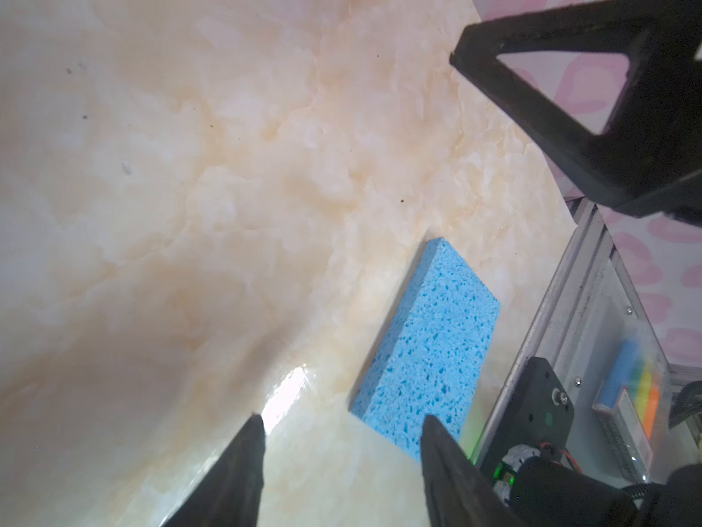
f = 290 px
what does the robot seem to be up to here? it looks like it's reaching towards a sponge, maybe to pick it up.
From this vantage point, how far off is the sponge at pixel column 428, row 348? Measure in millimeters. 183
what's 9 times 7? 63
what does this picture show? a blue speckled sponge lies on a glossy cream marbled surface, with black gripper parts around the edges and some equipment off to the right.
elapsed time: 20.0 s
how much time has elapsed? 20.0 s
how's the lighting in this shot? bright, with a glare spot on the surface
